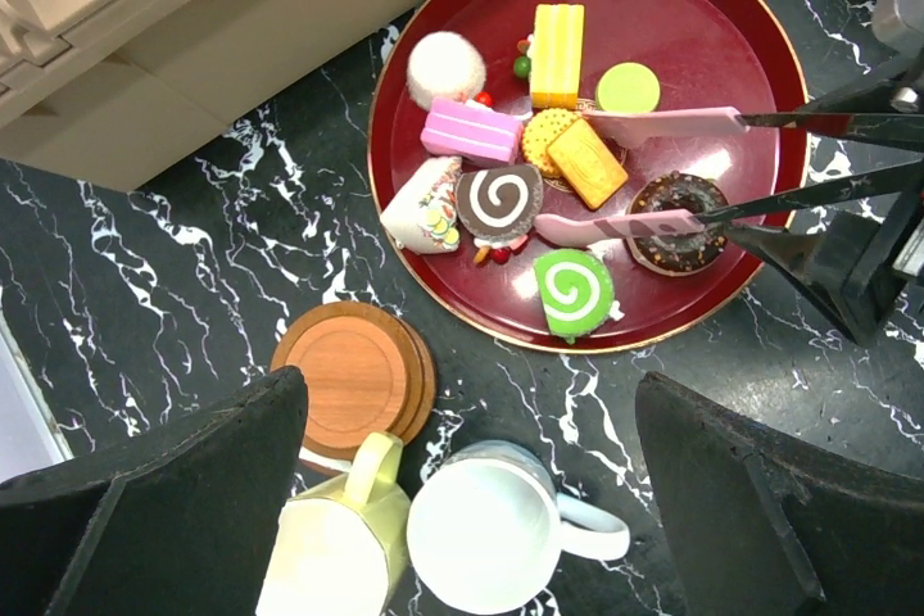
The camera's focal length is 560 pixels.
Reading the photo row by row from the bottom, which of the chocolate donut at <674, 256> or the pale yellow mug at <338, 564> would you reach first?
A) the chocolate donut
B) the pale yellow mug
B

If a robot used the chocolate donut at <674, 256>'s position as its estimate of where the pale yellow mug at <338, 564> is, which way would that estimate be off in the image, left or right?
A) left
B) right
B

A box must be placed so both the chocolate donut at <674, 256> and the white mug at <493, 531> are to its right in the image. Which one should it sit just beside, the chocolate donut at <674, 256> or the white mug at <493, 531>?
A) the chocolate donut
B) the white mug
B

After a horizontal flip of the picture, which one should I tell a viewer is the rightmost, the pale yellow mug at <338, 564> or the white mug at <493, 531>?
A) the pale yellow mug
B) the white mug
A

